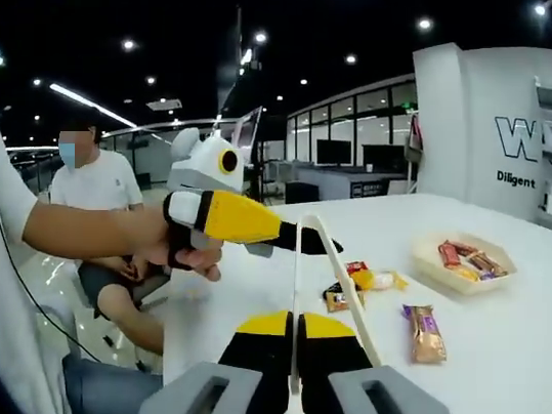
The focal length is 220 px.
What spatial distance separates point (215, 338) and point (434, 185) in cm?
277.7

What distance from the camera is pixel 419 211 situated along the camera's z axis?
630 mm

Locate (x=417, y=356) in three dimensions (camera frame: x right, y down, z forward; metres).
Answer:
(0.121, 0.130, 0.124)

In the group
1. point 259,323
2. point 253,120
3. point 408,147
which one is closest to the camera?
point 259,323

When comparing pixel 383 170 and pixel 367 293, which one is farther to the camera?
pixel 383 170

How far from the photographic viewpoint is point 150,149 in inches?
186.42

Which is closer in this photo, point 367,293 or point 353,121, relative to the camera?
point 367,293

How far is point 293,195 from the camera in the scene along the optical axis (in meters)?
2.94

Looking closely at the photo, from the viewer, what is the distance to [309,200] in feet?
9.13

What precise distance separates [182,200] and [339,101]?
521.5 cm

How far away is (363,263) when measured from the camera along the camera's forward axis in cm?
29.9

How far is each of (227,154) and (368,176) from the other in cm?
228.9

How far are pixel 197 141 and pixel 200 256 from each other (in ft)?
0.39

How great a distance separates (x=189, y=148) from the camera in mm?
207

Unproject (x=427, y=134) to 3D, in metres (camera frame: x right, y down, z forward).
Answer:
(1.853, -0.925, 2.092)

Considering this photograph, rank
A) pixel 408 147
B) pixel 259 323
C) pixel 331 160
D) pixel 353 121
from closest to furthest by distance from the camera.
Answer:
1. pixel 259 323
2. pixel 408 147
3. pixel 331 160
4. pixel 353 121

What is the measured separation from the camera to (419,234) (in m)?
0.43

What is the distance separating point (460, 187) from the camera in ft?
5.81

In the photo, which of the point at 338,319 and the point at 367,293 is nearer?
the point at 338,319

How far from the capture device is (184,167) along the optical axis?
19.4 centimetres

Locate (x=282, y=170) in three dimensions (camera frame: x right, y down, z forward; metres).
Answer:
(0.141, -0.854, 5.035)

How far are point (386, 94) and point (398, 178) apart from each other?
6.855ft

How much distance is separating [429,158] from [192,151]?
279.1 cm
